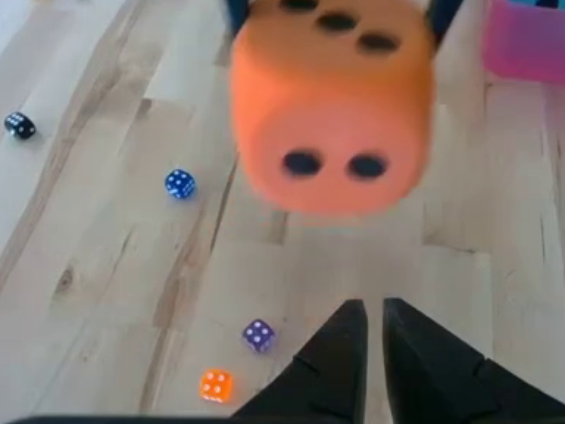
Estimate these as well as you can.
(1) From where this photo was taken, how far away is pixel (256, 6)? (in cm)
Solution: Depth: 20.3 cm.
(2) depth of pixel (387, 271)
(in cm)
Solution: Around 29.0 cm.
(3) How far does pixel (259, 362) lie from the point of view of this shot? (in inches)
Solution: About 10.5 in from the camera.
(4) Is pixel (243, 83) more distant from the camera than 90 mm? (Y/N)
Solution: Y
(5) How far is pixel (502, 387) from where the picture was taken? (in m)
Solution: It's about 0.061 m away.
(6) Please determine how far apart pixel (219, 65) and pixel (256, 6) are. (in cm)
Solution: Somewhere around 20.3 cm.
